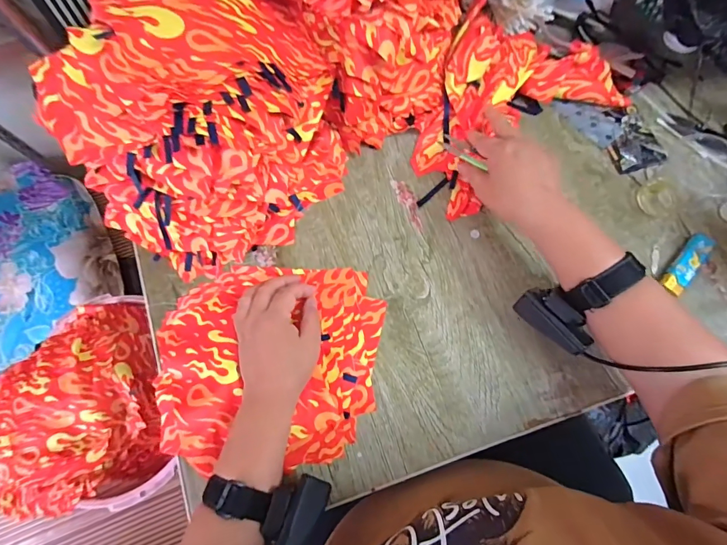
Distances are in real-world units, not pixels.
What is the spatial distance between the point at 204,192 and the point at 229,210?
0.048 m

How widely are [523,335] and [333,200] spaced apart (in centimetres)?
26.3

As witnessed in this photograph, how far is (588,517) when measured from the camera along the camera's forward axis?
245mm

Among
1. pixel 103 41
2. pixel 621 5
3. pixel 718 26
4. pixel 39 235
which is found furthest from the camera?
pixel 39 235

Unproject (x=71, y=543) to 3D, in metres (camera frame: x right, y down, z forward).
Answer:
(-0.530, 0.492, 0.703)

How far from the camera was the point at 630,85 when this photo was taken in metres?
0.475

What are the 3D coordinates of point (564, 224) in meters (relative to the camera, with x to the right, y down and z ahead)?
(0.175, -0.042, 0.337)

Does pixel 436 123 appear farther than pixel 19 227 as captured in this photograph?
No

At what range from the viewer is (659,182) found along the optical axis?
1.454 ft

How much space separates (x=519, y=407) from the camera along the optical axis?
0.391 m

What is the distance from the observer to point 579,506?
257 millimetres

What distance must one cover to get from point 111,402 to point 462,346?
1.668 feet

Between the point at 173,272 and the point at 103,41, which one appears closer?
the point at 103,41

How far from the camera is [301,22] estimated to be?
1.330ft

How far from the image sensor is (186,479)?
0.388 metres

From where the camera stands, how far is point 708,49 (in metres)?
0.439

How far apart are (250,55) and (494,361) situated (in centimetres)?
37.6

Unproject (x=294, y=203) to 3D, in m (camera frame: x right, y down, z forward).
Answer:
(-0.082, -0.082, 0.462)

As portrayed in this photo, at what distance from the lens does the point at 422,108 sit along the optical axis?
19.01 inches

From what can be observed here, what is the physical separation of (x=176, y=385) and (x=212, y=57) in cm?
31.7

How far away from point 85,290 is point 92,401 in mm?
267

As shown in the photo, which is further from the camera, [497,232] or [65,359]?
[65,359]

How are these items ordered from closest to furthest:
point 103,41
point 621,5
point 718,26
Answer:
point 103,41, point 718,26, point 621,5
